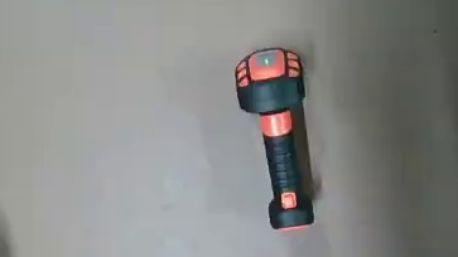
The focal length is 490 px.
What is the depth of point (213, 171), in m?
0.590
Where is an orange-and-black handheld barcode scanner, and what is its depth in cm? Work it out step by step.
Location: (270, 86)
Opposite edges: (267, 49), (285, 229)
Size in the image = sqrt((285 - 267)^2 + (229 - 49)^2) = 181 px
Actual size: about 19.4 cm
Distance = focal length * actual size / size in the image = 490 * 19.4 / 181 = 52.5 cm
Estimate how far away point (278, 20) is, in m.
0.552
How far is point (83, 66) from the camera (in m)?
0.584
